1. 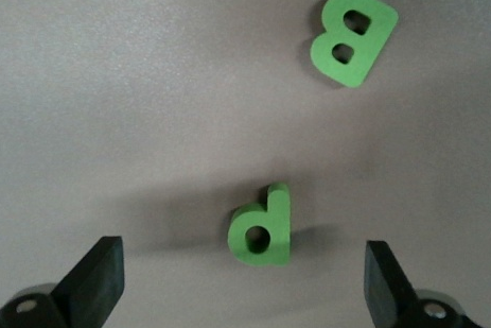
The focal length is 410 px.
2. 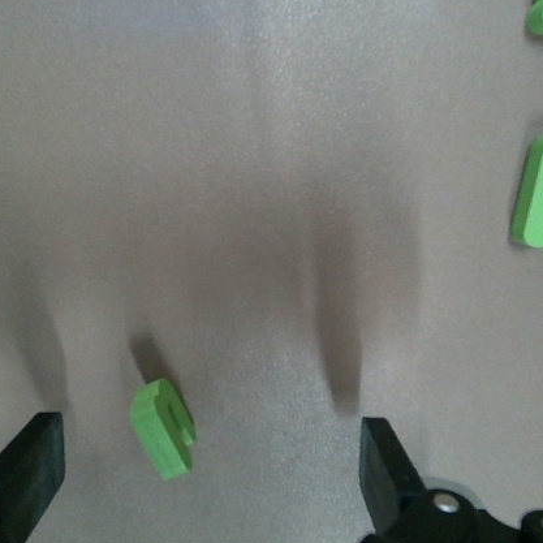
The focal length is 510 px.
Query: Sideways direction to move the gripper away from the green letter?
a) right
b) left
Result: a)
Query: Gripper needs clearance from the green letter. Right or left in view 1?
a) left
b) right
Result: a)
